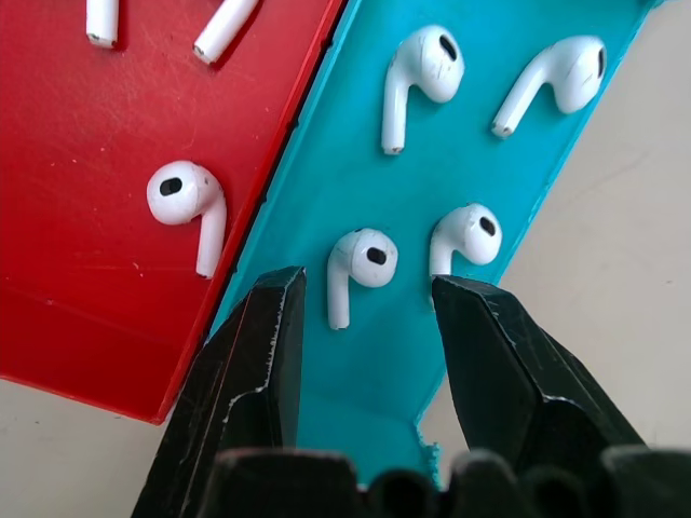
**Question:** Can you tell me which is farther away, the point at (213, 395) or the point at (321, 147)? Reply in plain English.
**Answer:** the point at (321, 147)

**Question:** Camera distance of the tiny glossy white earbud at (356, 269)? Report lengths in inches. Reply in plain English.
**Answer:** 4.3 inches.

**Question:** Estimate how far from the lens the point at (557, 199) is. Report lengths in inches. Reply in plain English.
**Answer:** The camera is 4.8 inches from the point at (557, 199).

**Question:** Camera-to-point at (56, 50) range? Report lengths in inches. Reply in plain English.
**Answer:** It's roughly 3.9 inches from the lens.

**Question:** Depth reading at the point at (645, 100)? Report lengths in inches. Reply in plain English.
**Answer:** 4.6 inches or so.

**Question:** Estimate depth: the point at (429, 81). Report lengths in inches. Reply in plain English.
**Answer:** Maybe 4.0 inches.

